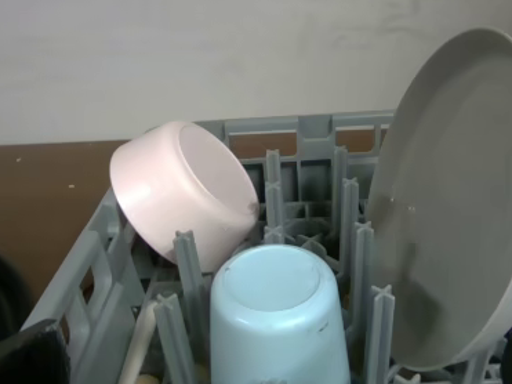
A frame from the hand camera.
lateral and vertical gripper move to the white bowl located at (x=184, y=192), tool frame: 64 mm to the left, 58 mm down
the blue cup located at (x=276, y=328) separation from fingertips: 94 mm
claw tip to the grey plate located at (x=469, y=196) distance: 187 mm
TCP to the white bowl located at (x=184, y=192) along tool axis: 194 mm
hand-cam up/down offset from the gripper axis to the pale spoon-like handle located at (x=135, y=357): 150 mm down
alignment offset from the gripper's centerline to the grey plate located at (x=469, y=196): 104 mm to the right, 39 mm down
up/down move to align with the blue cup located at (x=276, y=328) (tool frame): 61 mm down
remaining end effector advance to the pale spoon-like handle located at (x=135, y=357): 142 mm
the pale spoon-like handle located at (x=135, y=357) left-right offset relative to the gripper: 93 mm to the left
